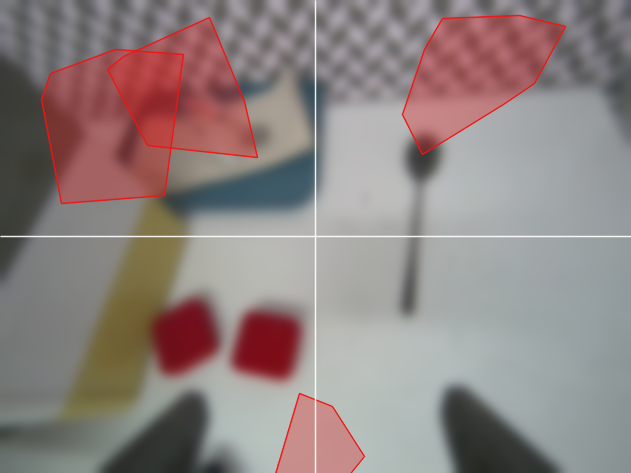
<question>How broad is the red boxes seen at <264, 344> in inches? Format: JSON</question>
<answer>{"answer_in": 2.5}</answer>
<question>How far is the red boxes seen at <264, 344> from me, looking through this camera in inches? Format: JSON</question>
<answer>{"answer_in": 10.3}</answer>
